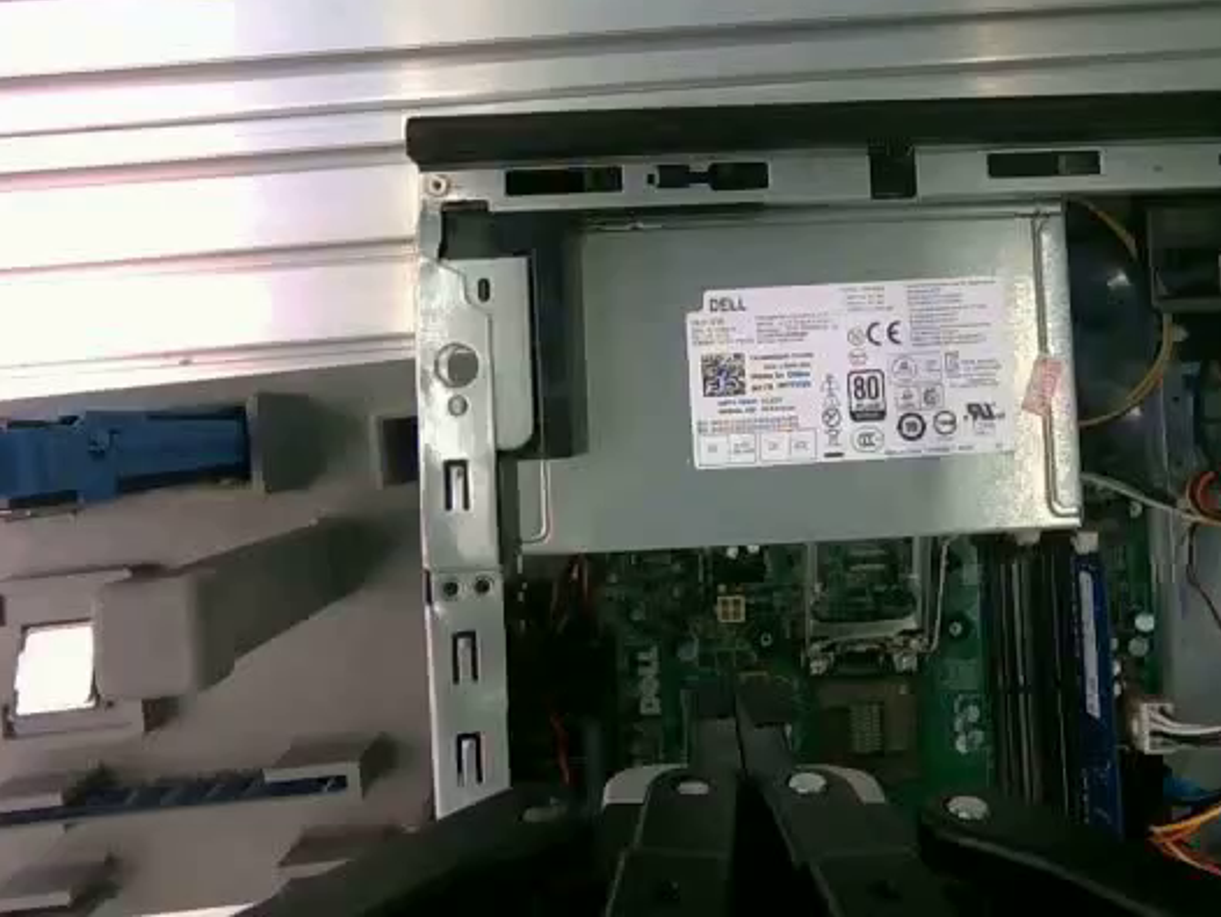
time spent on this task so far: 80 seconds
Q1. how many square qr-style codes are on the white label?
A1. just one

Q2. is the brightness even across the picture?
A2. no, the upper left is really bright and washed out while the lower middle is pretty dark.

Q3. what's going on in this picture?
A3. a black gripper is reaching over an opened dell desktop computer, with its metal power supply and green circuit board showing.

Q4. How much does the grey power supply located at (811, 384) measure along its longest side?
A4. around 117 millimetres

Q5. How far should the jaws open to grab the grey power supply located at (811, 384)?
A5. around 78 millimetres

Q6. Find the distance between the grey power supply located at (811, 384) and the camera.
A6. around 221 millimetres

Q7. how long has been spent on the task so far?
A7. 80 seconds

